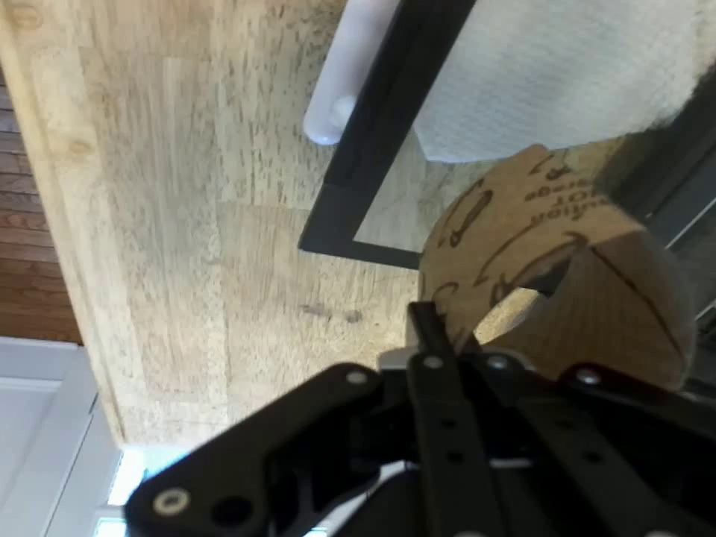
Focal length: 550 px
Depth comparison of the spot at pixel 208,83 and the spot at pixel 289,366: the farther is the spot at pixel 289,366.
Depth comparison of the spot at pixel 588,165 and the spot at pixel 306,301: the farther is the spot at pixel 306,301.
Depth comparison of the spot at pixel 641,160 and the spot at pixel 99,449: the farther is the spot at pixel 99,449.
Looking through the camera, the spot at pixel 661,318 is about 6 inches away.
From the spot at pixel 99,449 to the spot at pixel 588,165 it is 74 inches.
